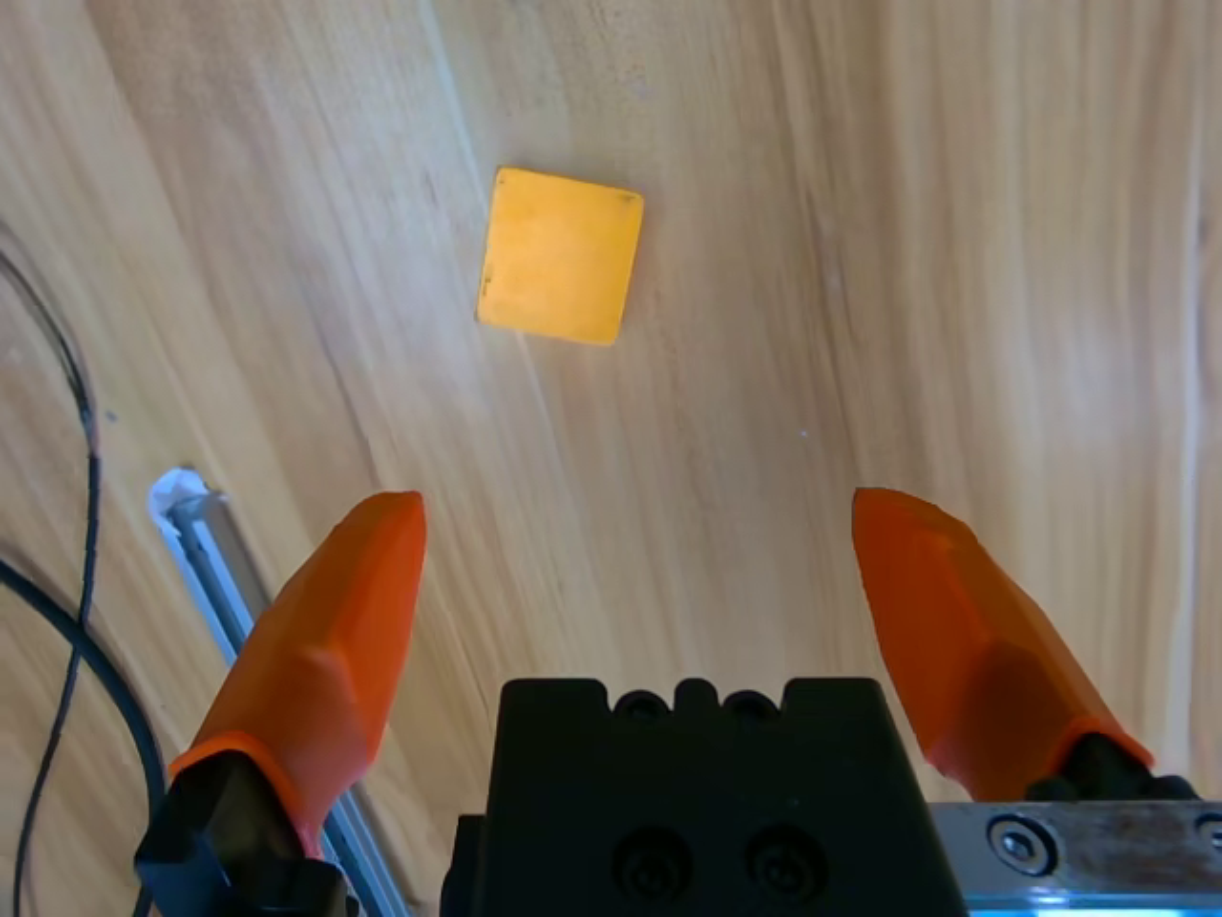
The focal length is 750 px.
Query: Let's figure out how wide the cube at (560, 256) is. Report lengths in millimeters.
Result: It's about 38 millimetres across.
